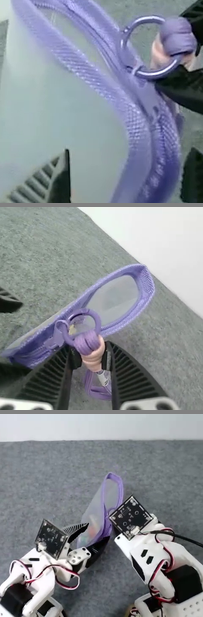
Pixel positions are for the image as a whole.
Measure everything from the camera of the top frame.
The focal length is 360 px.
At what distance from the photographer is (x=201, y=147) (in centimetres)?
36.6

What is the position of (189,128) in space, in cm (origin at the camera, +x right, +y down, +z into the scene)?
(9.2, 2.9, 38.4)

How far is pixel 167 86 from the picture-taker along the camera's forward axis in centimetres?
13.3

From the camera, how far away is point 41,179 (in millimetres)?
114

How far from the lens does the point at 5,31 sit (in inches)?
20.24

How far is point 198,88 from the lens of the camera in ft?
0.39

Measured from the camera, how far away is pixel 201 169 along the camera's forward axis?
4.59 inches

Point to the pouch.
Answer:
(53, 109)

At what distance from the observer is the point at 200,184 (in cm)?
10.9

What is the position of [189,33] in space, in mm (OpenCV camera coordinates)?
(32, -25, 133)

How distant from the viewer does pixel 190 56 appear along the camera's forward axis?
13.5 cm
